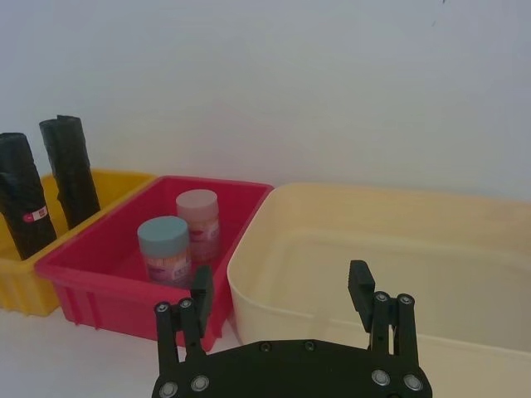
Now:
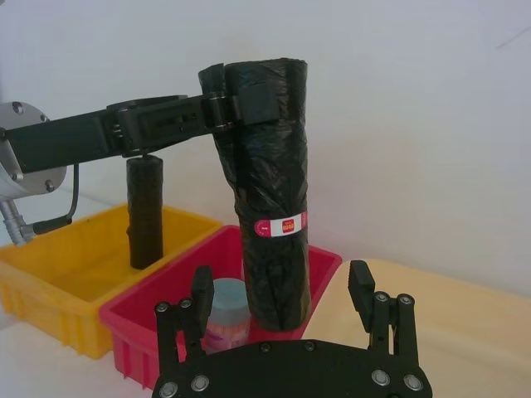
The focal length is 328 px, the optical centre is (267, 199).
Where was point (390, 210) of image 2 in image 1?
[313, 136]
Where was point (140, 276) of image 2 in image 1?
[77, 230]
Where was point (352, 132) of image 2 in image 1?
[266, 65]
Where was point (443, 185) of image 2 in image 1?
[355, 104]
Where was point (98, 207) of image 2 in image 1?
hidden
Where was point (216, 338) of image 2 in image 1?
[157, 271]
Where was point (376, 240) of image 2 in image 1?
[305, 167]
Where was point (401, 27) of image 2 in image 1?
out of view
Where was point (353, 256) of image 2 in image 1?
[287, 186]
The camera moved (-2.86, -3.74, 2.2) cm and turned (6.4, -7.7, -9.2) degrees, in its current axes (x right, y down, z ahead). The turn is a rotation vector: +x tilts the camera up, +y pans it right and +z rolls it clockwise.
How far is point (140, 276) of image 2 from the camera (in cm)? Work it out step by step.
Same point in image 1: (77, 230)
Lens distortion: small
Corrected for the turn = (77, 230) rotated by (-6.4, 7.7, 9.2) degrees = (125, 238)
Parallax in y = 238 - 276 = -38 px
Pixels from centre = 238 - 199 = 39 px
Depth = (focal length · move down - pixels from centre · move ahead) / parallax = (328 · (-3.74) - 39 · 2.2) / (-38) = (-1226.72 - 85.8) / (-38) = -1312.52 / (-38) = 34.5 cm
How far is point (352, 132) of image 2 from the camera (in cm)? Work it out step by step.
Same point in image 1: (266, 65)
Lens distortion: small
Corrected for the turn = (266, 65) rotated by (-6.4, 7.7, 9.2) degrees = (328, 110)
Parallax in x = 328 - 352 = -24 px
Pixels from centre = 328 - 267 = 61 px
Depth = (focal length · move right - pixels from centre · move ahead) / parallax = (328 · (-2.86) - 61 · 2.2) / (-24) = (-938.08 - 134.2) / (-24) = -1072.28 / (-24) = 44.7 cm
